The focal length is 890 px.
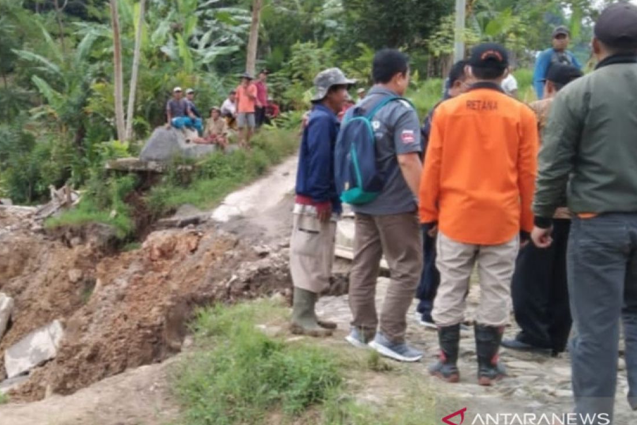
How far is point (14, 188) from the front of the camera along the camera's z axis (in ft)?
71.1

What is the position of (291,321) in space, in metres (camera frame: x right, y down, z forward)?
(-0.20, 0.80, 6.55)

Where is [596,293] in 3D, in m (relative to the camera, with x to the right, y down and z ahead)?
(1.24, 0.36, 3.96)

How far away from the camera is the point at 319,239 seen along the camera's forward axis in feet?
20.7

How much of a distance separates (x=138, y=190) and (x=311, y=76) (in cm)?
744

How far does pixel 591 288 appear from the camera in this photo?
3.98m

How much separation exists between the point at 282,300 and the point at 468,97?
4013mm

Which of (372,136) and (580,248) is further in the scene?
(372,136)

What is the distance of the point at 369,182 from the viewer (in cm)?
546

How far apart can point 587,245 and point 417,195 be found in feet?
4.97

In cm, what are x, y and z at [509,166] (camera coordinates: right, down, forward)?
(104, -25, 483)

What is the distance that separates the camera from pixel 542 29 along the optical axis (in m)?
25.6

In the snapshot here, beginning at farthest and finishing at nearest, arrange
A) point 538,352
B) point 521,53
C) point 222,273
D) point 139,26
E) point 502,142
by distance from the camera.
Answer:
point 521,53 > point 139,26 > point 222,273 > point 538,352 > point 502,142

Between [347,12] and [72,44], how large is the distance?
11393 mm

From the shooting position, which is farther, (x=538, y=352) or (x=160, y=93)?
(x=160, y=93)

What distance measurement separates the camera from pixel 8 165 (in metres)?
22.6

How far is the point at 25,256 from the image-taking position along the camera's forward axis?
16128 millimetres

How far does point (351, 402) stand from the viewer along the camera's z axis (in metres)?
4.84

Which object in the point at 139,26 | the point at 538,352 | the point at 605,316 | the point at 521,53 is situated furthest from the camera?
the point at 521,53

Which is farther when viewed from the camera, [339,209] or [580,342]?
[339,209]

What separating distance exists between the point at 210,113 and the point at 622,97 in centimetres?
1652

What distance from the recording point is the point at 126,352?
9.64 metres

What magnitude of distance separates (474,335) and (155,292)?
5.88m
